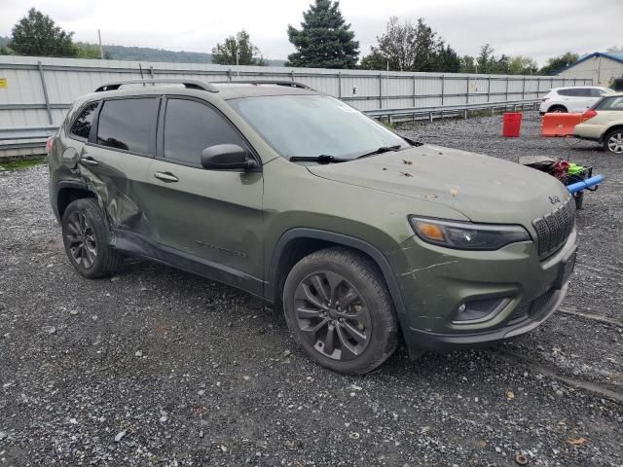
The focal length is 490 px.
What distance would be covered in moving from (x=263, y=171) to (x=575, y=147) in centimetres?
1360

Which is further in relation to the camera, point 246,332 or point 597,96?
point 597,96

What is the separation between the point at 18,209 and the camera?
770 cm

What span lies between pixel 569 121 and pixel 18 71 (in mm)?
16068

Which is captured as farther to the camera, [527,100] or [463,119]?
[527,100]

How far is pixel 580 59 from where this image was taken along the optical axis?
68500 mm

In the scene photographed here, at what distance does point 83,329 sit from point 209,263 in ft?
3.93

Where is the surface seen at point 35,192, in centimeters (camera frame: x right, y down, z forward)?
(-508, -76, 895)

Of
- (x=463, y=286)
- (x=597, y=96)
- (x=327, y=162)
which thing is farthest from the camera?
(x=597, y=96)

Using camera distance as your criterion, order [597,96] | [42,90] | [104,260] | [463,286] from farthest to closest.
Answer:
[597,96]
[42,90]
[104,260]
[463,286]

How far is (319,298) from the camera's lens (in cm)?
304

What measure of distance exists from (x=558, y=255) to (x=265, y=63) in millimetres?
68673

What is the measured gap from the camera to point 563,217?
300cm

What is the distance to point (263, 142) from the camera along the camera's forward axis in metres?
3.26

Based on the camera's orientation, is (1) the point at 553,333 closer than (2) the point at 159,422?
No

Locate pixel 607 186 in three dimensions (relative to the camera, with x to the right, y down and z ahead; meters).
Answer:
(5.20, -0.83, 8.53)

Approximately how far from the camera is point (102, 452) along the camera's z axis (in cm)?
248

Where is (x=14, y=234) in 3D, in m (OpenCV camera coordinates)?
(-3.87, 0.02, 6.34)

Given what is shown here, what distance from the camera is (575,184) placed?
6.18 meters

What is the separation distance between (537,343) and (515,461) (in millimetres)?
1232

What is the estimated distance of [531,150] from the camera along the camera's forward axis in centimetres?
1345

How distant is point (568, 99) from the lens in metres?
21.3

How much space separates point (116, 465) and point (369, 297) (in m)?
1.55
